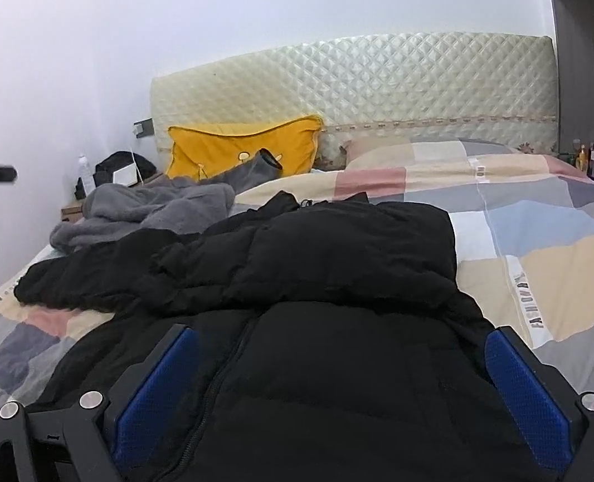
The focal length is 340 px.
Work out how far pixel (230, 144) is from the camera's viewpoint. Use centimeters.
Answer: 123.3 cm.
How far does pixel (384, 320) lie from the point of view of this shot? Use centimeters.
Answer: 35.8 cm.
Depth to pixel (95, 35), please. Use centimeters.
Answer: 139.9 cm.
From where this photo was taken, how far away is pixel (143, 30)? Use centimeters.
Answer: 134.1 cm.
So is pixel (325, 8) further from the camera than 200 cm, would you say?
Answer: No.
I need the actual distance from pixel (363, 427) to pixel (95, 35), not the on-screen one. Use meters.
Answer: 2.085 m.
